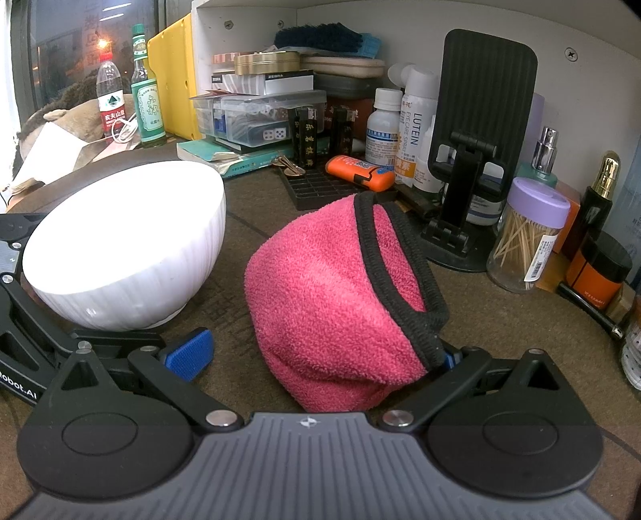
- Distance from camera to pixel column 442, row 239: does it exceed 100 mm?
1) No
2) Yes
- 2
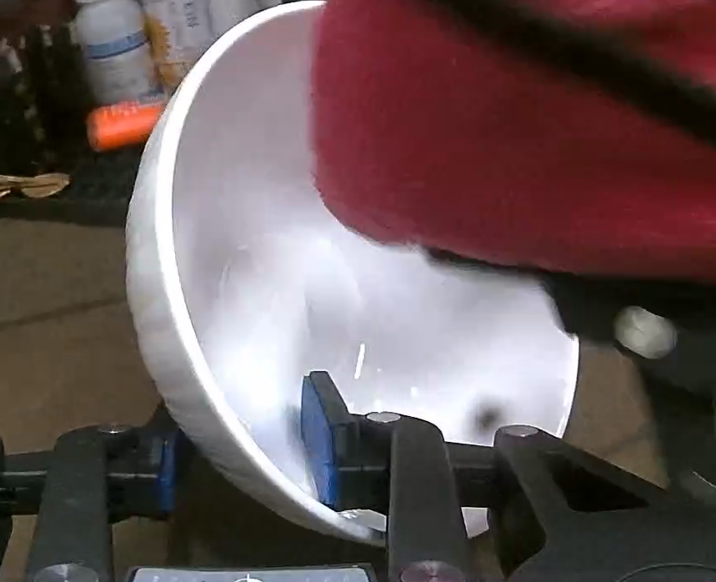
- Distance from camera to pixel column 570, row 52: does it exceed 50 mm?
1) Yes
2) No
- 1
